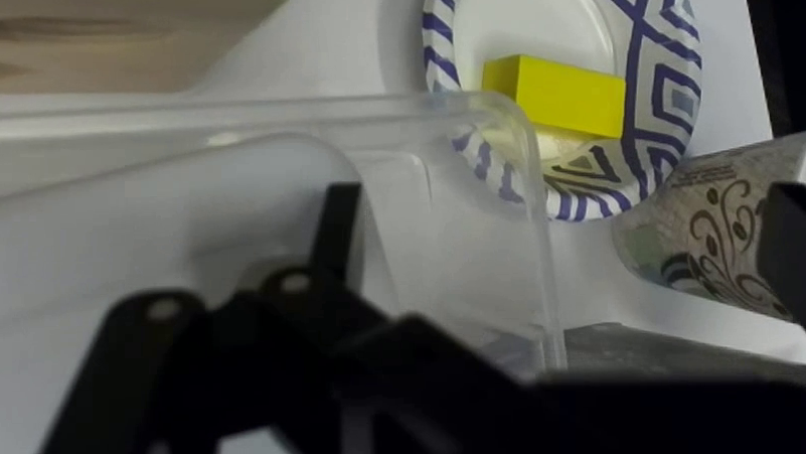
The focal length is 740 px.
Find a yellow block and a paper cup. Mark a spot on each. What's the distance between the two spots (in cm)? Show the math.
Yellow block: at (569, 98), depth: about 32.8 cm
Paper cup: at (689, 232), depth: about 31.8 cm
Difference in the image plane: about 7.7 cm
Depth difference = 32.8 - 31.8 = 1.0 cm
Distance = sqrt(difference in the image plane^2 + depth difference^2) = sqrt(7.7^2 + 1.0^2) = 7.8 cm
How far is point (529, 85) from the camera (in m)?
0.319
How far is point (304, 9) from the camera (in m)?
0.308
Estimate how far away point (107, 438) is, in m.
0.084
